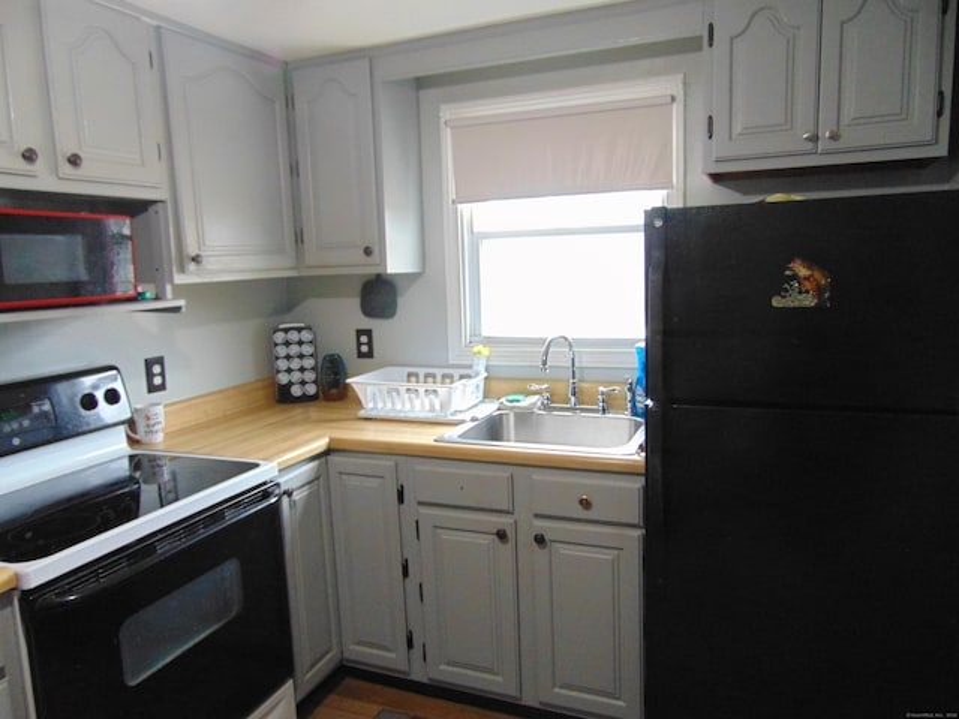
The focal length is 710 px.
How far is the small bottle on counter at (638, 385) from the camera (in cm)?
236.9
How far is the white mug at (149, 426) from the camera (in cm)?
228.5
